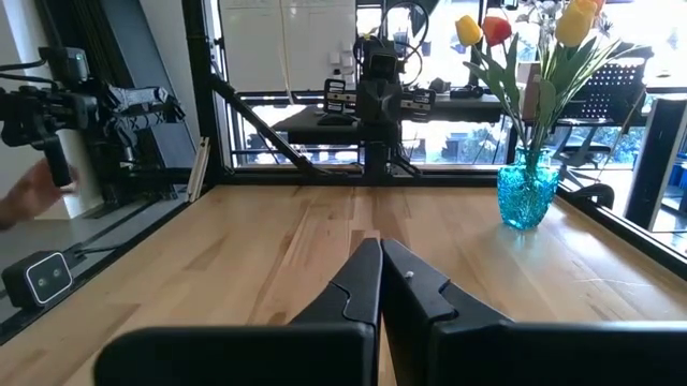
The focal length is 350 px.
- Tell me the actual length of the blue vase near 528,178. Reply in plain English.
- I'd guess 12.3 cm.
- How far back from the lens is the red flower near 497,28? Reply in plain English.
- I'd estimate 48.3 cm.
